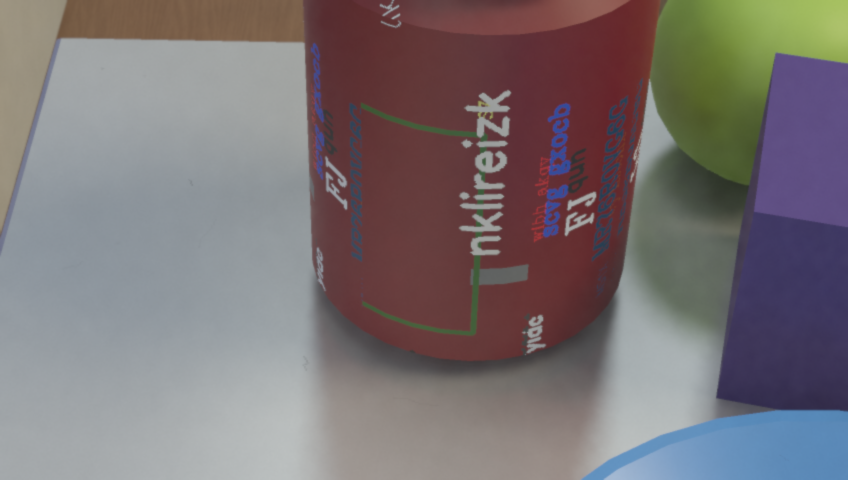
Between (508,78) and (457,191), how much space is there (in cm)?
3.1

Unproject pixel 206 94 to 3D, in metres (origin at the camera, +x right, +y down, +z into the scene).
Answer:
(-0.060, -0.040, 0.464)

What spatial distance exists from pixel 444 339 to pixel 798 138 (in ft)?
0.296

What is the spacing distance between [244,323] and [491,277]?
68mm

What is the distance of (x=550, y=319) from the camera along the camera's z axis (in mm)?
380

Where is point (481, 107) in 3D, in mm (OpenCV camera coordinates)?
(11, -26, 333)

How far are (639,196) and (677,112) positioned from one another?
0.028 metres

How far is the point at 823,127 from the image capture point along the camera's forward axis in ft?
1.201

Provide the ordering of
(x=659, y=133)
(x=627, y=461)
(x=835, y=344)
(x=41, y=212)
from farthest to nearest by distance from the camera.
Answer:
(x=659, y=133), (x=41, y=212), (x=835, y=344), (x=627, y=461)

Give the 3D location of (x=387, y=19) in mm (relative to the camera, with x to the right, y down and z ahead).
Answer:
(-7, -43, 325)

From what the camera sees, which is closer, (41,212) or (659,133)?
(41,212)

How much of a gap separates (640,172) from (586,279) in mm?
72

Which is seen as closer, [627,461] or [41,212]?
[627,461]

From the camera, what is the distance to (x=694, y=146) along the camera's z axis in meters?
0.421

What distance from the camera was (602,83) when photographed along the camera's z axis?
34.0cm

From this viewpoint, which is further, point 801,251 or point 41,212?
point 41,212

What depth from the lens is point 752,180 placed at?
39.3cm

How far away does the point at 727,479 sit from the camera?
1.131ft

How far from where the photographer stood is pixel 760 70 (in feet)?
1.310

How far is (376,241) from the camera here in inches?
14.45

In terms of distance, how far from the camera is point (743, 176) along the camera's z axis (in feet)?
1.379

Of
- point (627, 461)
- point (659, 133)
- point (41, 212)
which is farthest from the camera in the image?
point (659, 133)

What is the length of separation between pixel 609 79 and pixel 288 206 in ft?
0.386
